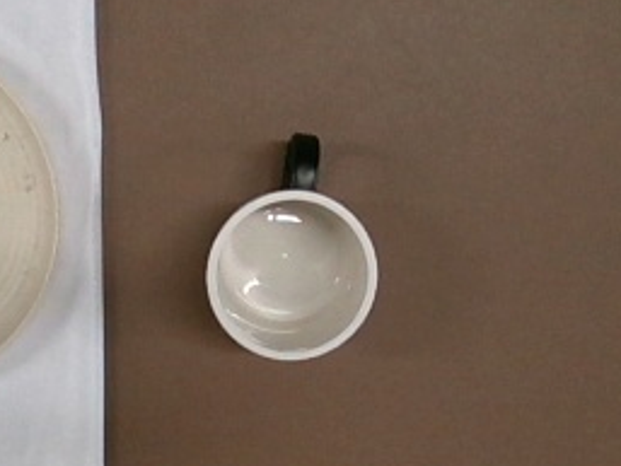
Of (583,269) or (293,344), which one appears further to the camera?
(583,269)

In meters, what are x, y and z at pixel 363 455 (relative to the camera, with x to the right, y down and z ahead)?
(0.035, 0.150, 0.629)

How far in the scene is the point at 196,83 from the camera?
0.60 metres

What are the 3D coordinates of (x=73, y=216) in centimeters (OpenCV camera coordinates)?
(-15.2, -1.1, 59.2)

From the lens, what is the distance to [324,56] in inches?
23.67

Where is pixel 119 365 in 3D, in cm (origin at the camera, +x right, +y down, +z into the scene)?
(-12.7, 8.8, 60.9)

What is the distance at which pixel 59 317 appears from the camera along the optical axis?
1.961 ft

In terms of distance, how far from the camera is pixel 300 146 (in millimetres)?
575

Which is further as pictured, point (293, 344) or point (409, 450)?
point (409, 450)

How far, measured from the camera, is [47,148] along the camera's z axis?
580 millimetres

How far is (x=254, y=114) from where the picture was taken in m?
0.60

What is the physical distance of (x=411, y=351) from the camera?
625 millimetres

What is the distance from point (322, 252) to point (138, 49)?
0.17m

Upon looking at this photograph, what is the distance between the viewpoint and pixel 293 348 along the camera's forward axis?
1.909 feet

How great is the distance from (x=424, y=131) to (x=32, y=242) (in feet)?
0.84

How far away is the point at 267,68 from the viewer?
1.966 feet

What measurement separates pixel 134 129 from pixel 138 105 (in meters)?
0.01

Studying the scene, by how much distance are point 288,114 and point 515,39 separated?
143mm

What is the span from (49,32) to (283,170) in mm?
168

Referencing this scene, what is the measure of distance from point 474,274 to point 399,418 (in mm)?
106
